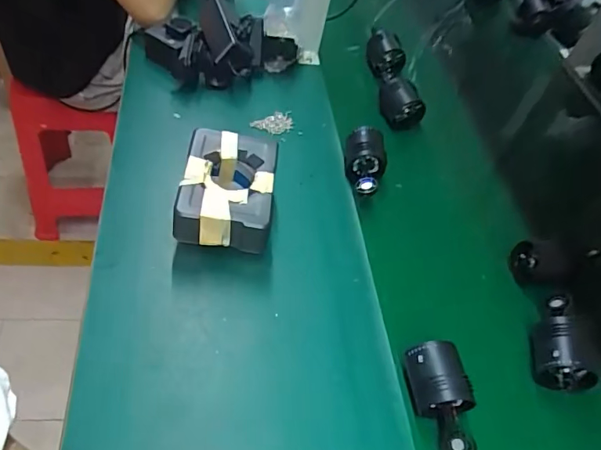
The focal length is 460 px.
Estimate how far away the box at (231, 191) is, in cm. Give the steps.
Edge pixels: (236, 132), (217, 247)
Actual size ≈ 14.4 cm
Size in the image = √((236 - 217)² + (247 - 132)²) = 117 px
Depth = focal length · actual size / size in the image = 460 · 14.4 / 117 = 56.6 cm
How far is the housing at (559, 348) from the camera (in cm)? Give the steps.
Edge pixels: (547, 296), (583, 392)
Actual size ≈ 11.5 cm
Size in the image = √((583 - 547)² + (392 - 296)²) = 103 px
Depth = focal length · actual size / size in the image = 460 · 11.5 / 103 = 51.4 cm
